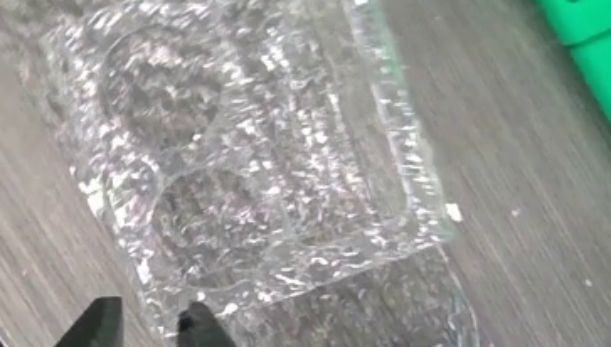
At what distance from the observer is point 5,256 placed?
287 millimetres

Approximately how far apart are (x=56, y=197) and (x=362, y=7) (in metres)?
0.148

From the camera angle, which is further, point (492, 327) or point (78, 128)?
point (492, 327)

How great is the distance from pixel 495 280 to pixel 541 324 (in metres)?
0.028

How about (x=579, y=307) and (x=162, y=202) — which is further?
(x=579, y=307)

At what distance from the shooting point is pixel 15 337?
0.290m

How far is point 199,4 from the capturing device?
0.297 meters

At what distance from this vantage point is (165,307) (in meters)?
0.301

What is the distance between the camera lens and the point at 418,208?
32.0 cm

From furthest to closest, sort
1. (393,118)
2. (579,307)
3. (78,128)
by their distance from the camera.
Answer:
1. (579,307)
2. (393,118)
3. (78,128)

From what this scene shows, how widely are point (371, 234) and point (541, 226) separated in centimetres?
7.2

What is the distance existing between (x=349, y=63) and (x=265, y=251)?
85 mm

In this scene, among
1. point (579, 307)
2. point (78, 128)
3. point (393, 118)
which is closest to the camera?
point (78, 128)

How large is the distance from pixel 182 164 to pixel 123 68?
46mm

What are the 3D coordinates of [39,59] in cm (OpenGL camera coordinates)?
(-10.8, 4.7, -28.6)

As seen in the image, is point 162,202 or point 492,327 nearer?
point 162,202

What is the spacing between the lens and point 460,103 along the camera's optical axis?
32.1 centimetres

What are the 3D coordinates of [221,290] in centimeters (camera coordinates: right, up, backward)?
(-3.6, -4.9, -30.4)

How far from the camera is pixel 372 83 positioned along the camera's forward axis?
31.3cm

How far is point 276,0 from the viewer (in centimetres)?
30.3

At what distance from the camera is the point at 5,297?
288 millimetres

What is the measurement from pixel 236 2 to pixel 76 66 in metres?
0.070

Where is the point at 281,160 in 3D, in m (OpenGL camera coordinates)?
(-0.011, 0.005, -0.306)
